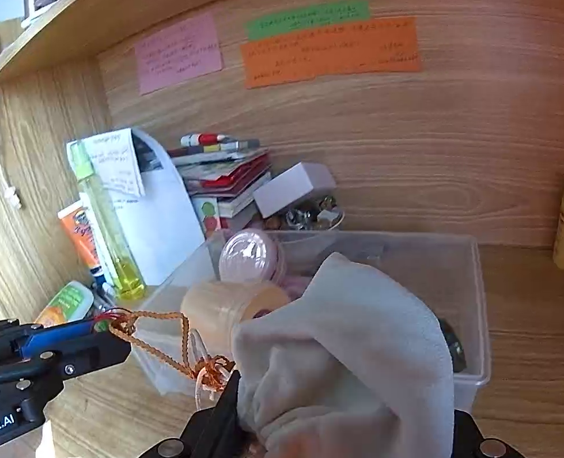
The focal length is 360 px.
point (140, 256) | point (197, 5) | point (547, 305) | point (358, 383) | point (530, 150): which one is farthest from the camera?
point (140, 256)

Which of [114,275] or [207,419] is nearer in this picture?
[207,419]

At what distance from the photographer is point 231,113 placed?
1.496ft

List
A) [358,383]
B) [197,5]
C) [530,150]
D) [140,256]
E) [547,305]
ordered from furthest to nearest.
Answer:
[140,256] > [197,5] > [530,150] > [547,305] > [358,383]

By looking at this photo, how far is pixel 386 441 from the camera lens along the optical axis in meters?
0.070

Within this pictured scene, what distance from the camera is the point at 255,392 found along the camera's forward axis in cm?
8.7

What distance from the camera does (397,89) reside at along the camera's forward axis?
36.1 cm

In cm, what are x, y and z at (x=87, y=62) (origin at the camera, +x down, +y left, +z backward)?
(-28.0, 31.7, -46.9)

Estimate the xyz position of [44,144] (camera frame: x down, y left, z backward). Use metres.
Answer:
(-0.136, 0.342, -0.421)

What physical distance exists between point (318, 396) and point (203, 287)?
7.66 inches

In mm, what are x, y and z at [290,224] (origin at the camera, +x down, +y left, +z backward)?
(-5, -9, -388)

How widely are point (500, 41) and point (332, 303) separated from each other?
36.3 centimetres

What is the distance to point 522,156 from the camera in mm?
328

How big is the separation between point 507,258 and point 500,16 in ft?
0.910

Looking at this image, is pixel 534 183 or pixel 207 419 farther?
pixel 534 183

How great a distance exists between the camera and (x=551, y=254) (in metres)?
0.339

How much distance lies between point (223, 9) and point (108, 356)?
41.1cm

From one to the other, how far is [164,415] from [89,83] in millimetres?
499

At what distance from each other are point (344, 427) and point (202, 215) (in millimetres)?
352

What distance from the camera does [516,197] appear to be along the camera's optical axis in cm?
34.9

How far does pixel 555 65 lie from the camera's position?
0.874 feet

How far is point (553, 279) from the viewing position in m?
0.298
